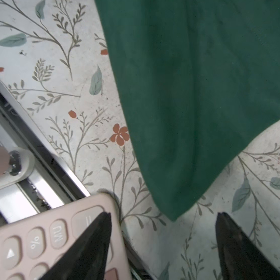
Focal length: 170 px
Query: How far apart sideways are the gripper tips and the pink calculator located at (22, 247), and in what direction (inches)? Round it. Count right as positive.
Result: -4
